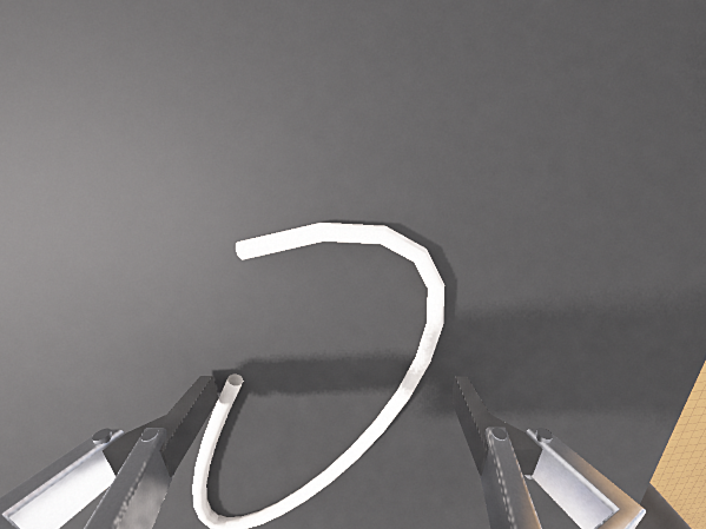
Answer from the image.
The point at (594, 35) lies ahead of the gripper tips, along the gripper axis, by 6 millimeters.
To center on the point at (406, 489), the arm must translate right.
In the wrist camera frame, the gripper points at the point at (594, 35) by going up.
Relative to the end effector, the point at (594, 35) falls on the right.
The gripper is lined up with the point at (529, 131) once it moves 66 millimeters right and 100 millimeters up.
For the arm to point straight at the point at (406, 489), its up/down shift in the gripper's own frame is 82 millimeters down.
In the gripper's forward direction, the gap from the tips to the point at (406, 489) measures 7 millimeters.
